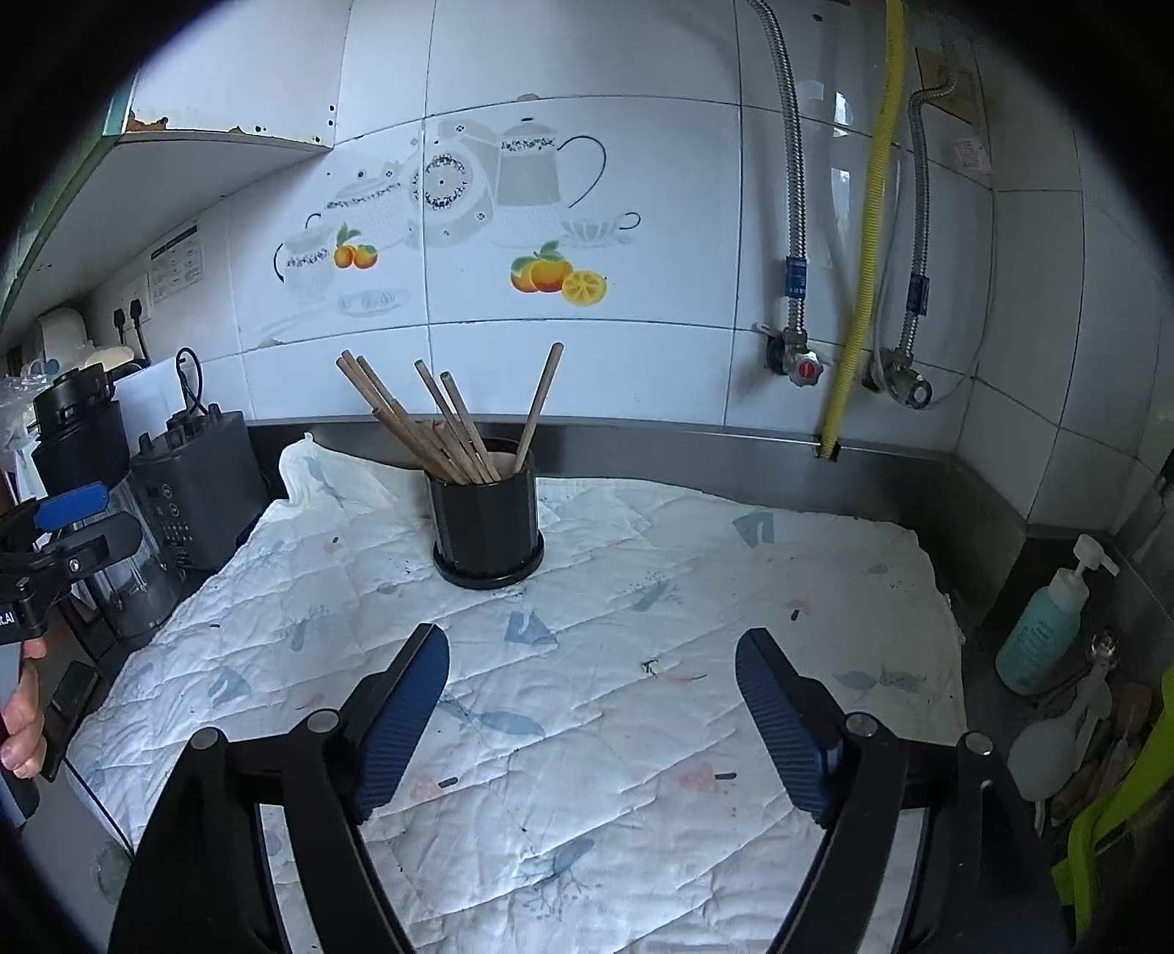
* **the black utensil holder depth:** 395mm
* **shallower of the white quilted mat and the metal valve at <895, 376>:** the white quilted mat
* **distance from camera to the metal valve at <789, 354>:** 376mm
